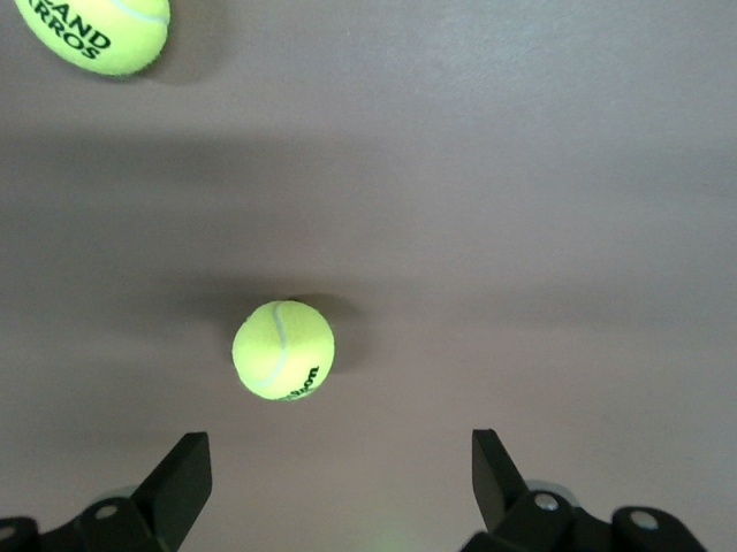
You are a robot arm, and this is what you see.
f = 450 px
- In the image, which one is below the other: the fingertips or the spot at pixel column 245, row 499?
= The spot at pixel column 245, row 499.
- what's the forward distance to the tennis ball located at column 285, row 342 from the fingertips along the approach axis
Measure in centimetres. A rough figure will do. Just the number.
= 11
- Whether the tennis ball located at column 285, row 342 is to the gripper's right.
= Nope.
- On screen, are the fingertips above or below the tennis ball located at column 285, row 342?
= Below.
